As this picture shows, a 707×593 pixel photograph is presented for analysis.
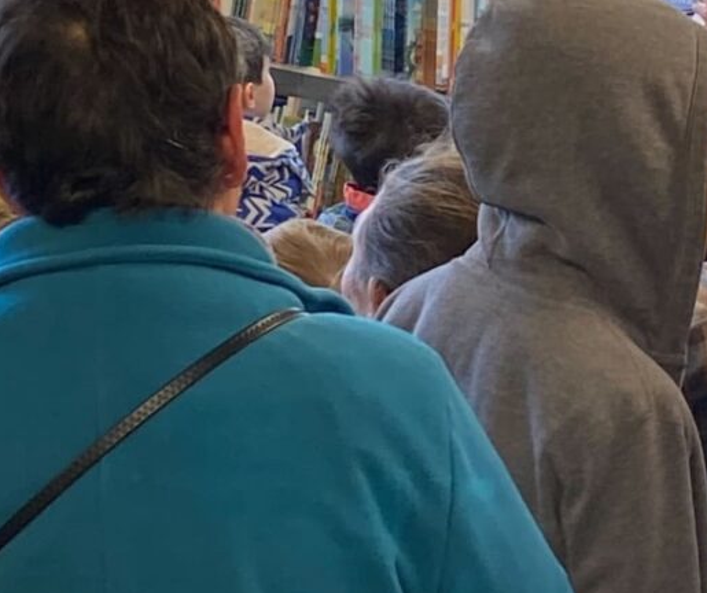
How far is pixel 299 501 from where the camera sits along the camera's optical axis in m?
1.16

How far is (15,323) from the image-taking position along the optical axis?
1.17 meters

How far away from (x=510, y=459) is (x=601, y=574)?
0.13 m

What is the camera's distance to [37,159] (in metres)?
1.19

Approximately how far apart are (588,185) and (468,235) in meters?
0.45

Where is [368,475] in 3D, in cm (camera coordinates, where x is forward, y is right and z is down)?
(117, 1, 11)

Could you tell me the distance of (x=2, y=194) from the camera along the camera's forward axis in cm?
125

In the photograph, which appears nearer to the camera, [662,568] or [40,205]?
[40,205]

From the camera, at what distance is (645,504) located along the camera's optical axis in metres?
1.58

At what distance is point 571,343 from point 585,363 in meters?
0.03

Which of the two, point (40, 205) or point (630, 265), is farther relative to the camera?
point (630, 265)

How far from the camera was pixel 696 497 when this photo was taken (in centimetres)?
162

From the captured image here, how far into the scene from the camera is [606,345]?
162cm

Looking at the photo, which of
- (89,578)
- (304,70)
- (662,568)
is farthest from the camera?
(304,70)

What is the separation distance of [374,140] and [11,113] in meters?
1.95

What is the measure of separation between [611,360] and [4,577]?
65 cm

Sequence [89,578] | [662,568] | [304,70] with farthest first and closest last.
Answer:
1. [304,70]
2. [662,568]
3. [89,578]

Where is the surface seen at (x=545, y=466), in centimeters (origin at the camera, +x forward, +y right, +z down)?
(160, 17, 15)

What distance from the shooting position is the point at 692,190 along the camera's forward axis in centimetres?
167

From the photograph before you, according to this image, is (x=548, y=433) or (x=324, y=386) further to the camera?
(x=548, y=433)

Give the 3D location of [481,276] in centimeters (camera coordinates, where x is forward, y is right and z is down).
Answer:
(171, 12, -2)

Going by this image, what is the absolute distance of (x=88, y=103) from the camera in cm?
118

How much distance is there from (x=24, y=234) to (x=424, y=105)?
1.99 meters
